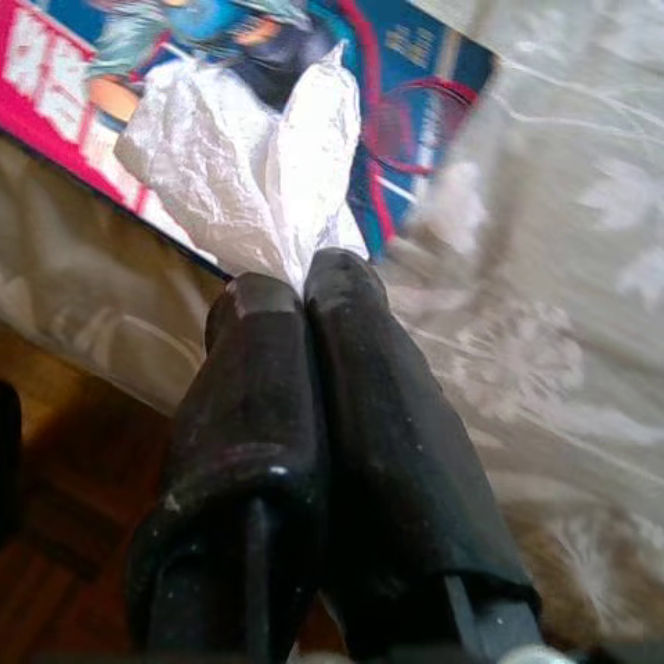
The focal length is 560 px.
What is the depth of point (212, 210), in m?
0.099
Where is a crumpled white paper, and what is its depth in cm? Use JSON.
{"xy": [241, 158], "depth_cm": 10.1}
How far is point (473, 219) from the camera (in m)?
0.245
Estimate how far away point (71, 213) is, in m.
0.236
